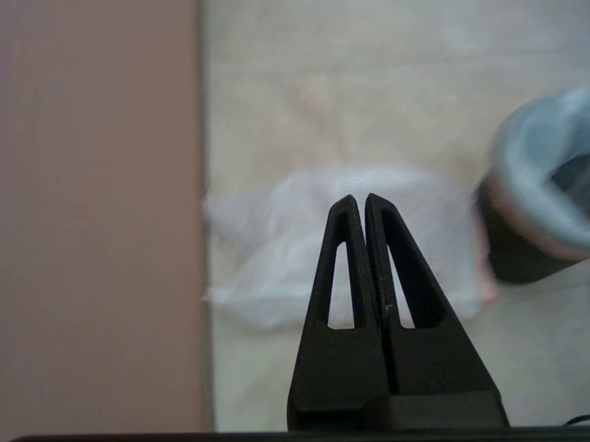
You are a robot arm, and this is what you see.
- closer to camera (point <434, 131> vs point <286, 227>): point <286, 227>
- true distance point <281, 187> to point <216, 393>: 14.6 in
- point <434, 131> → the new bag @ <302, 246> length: 19.4 in
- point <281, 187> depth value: 29.8 in
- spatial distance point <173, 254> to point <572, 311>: 28.4 in
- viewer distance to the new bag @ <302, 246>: 26.2 in
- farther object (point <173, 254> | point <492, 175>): point <173, 254>
